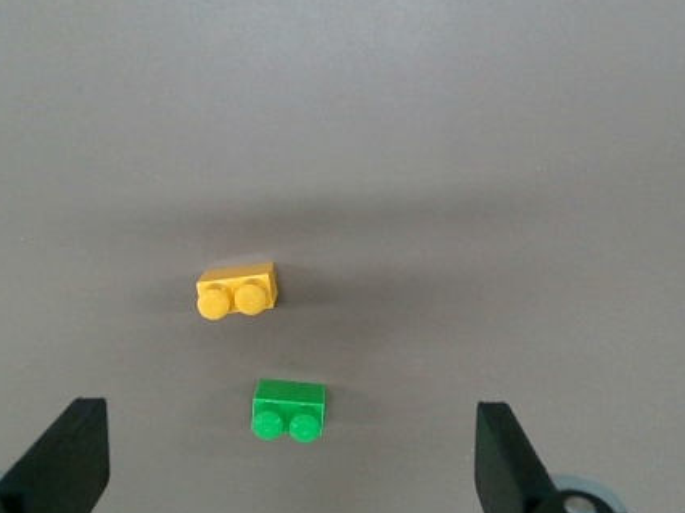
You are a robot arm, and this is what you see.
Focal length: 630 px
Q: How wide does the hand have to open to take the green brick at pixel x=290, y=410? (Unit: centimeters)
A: 4.5
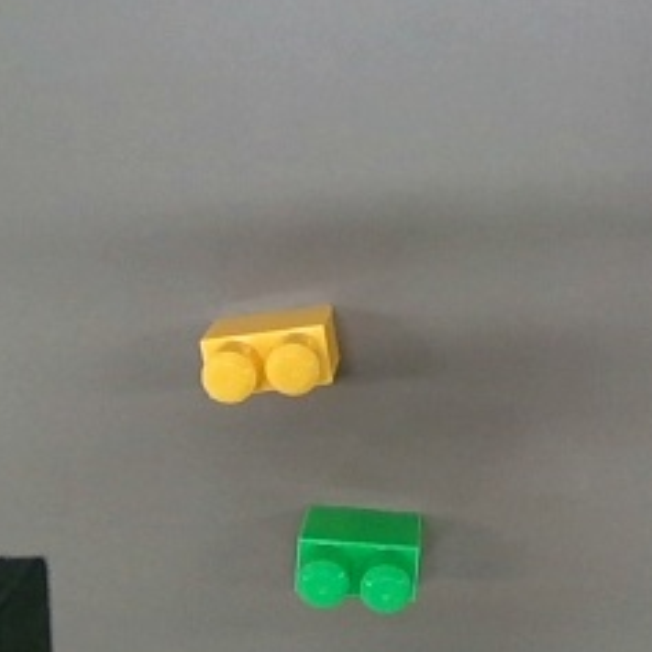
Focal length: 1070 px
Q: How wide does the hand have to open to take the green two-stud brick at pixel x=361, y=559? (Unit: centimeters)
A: 4.4
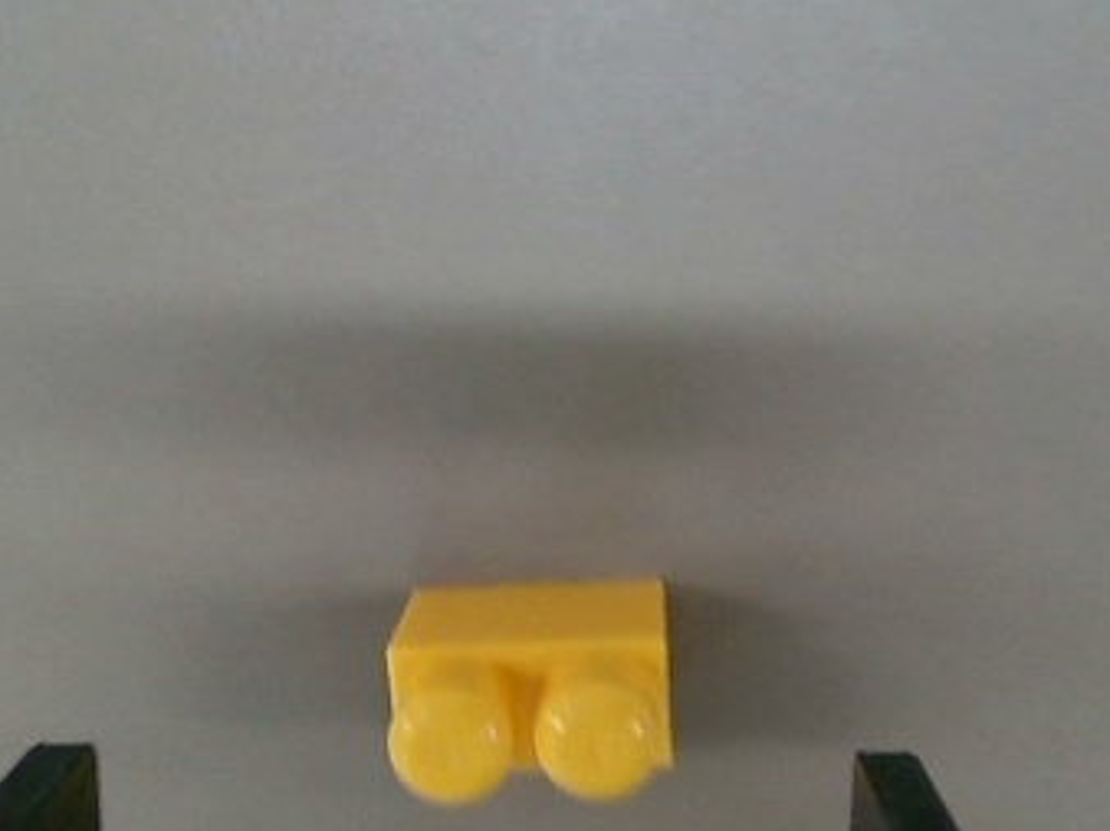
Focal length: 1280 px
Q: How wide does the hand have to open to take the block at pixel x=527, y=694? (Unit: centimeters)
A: 4.3
